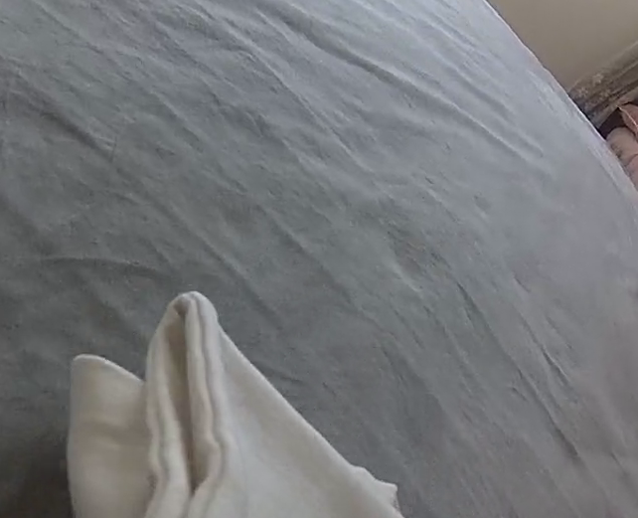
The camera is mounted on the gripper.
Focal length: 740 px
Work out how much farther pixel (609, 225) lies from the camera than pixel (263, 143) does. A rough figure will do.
approximately 25 inches
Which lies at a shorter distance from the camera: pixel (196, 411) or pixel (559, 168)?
pixel (196, 411)
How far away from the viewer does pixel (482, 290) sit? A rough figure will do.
approximately 19 inches
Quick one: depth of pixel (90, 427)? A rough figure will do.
approximately 7 inches
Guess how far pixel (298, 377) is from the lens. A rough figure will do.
approximately 11 inches
